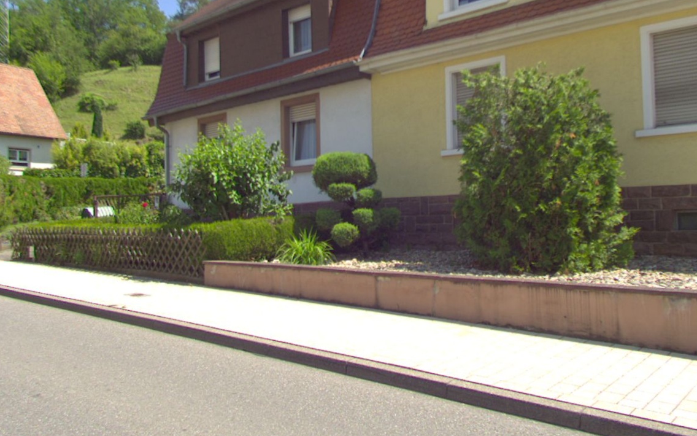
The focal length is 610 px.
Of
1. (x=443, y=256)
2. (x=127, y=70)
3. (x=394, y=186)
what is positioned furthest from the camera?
(x=127, y=70)

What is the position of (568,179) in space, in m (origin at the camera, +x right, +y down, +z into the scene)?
(2.84, -0.49, 7.95)

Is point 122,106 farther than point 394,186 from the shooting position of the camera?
Yes

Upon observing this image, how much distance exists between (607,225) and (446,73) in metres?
4.97

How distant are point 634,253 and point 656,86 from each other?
3030mm

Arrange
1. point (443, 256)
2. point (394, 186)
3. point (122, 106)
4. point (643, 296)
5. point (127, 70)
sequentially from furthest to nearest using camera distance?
point (127, 70), point (122, 106), point (394, 186), point (443, 256), point (643, 296)

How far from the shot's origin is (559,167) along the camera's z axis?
26.4ft

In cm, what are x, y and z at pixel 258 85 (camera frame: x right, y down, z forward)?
(-223, -321, 1504)

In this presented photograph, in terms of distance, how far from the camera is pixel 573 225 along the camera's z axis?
775cm

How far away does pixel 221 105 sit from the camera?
632 inches

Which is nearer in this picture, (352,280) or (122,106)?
(352,280)

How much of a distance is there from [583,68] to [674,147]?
2.15 metres

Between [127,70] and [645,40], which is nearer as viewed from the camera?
[645,40]

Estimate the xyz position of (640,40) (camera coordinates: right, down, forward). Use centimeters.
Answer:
(460, -271, 961)

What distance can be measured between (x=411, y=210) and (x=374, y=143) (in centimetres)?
171

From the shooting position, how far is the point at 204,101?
1632 cm

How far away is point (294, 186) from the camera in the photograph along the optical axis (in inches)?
584

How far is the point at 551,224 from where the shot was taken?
26.3ft

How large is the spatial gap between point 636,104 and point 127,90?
68743mm

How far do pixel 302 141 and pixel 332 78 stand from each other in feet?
8.07

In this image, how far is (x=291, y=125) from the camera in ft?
50.0

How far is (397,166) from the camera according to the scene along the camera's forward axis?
41.7 ft

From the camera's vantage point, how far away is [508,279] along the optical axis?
21.6ft
